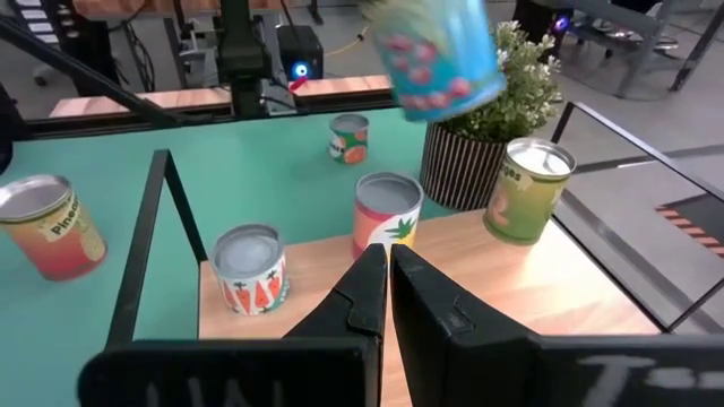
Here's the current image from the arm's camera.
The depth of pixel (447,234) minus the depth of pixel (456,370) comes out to 36.0 cm.
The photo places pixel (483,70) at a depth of 21.0 cm.
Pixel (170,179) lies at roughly 30.6 cm from the camera.
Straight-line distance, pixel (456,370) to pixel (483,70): 19.3 cm.
